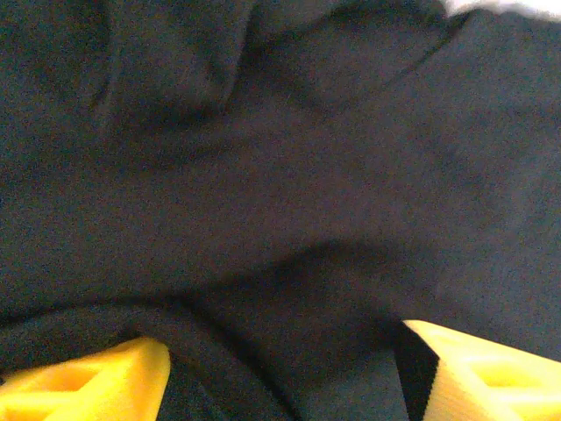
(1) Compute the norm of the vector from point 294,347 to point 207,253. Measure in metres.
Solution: Approximately 0.039 m.
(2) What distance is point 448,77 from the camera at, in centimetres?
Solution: Roughly 13.0 cm from the viewpoint.
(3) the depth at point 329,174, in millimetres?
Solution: 114 mm from the camera.
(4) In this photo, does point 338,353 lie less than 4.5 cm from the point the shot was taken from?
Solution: No.
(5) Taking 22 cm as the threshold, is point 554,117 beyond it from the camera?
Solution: No.
